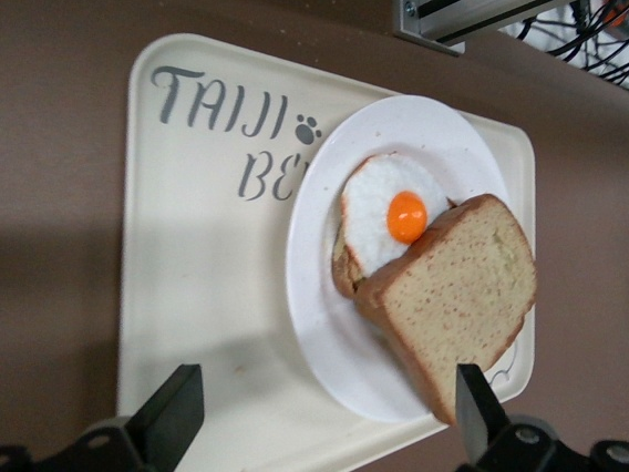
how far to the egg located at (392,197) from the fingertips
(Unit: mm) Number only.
152
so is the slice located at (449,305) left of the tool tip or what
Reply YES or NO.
NO.
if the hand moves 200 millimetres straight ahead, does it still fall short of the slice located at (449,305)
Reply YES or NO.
NO.
